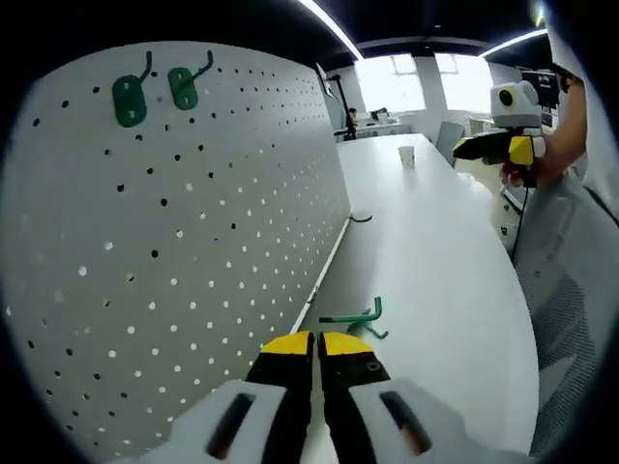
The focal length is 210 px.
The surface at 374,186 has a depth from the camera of 25.8 inches.
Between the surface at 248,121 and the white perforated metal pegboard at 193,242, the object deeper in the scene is the surface at 248,121.
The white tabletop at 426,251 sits 13.0 inches from the camera.
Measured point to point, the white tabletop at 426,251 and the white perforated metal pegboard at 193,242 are 14.0 inches apart.
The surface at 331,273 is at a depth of 14.1 inches.
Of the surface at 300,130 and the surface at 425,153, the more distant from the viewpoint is the surface at 425,153.
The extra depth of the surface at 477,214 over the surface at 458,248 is 2.5 inches.
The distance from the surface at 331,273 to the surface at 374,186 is 16.4 inches.
